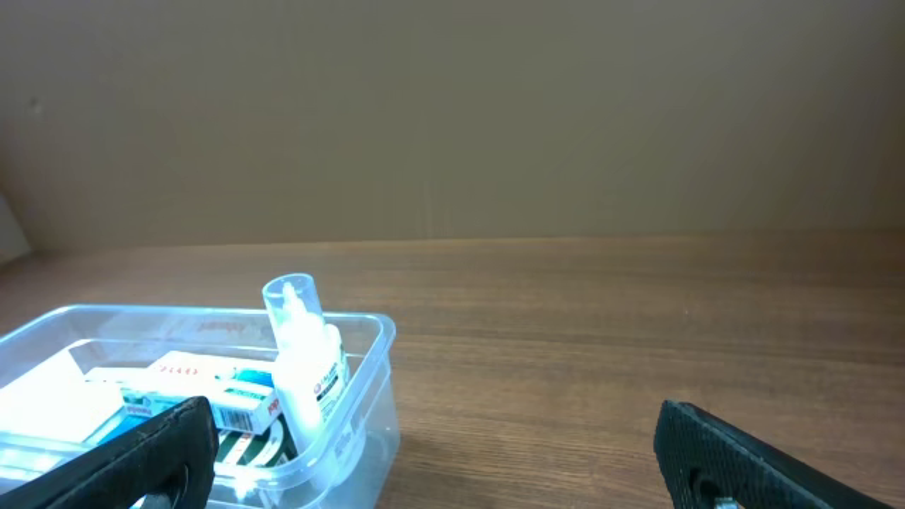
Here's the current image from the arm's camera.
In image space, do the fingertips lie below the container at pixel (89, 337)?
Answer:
yes
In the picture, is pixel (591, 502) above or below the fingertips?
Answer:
below
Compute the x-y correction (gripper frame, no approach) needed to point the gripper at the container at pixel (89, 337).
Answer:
left: 31.4cm and down: 16.0cm
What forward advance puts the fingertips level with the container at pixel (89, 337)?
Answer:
25.5cm
